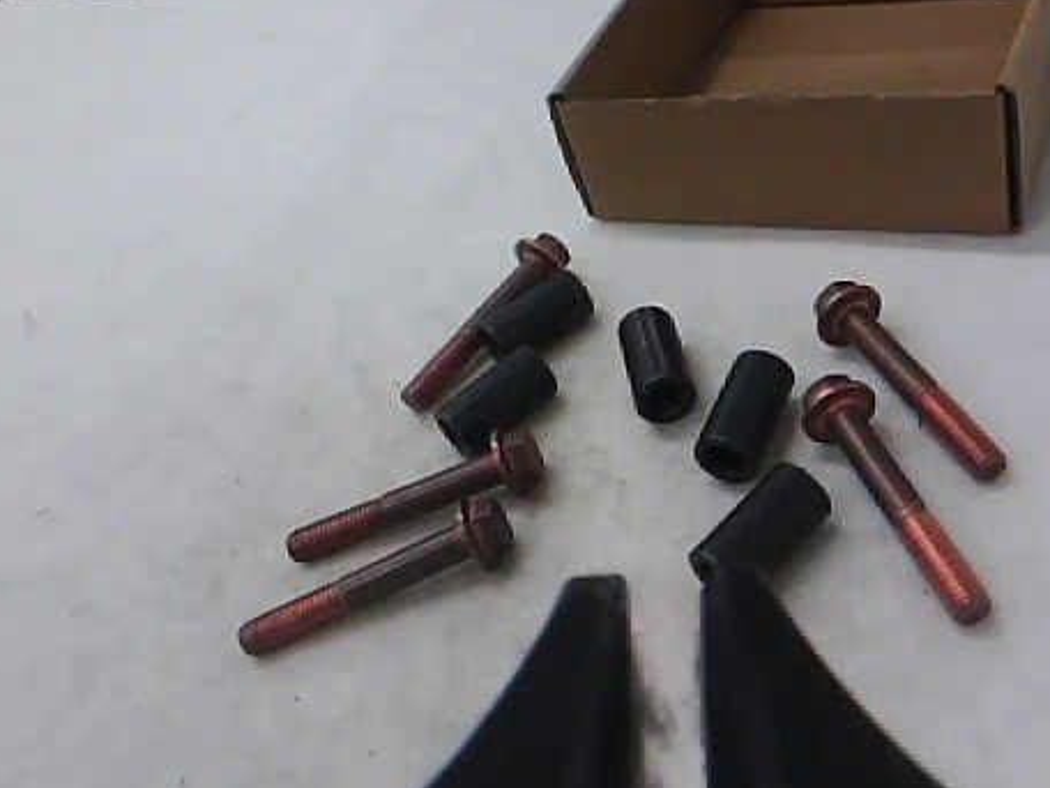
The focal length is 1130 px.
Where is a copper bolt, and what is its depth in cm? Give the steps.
Pixel: (837, 402)
Opposite edges: (815, 382), (991, 604)
Apparent size = √((991 - 815)² + (604 - 382)²) = 283 px
Actual size ≈ 7.0 cm
Distance = focal length × actual size / apparent size = 1130 × 7.0 / 283 = 28.0 cm
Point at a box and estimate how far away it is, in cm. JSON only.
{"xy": [832, 56], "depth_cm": 43.1}
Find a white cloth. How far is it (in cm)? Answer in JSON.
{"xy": [208, 210], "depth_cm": 45.7}
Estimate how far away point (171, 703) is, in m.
0.280
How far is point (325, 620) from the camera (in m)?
0.284
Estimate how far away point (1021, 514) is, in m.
0.265
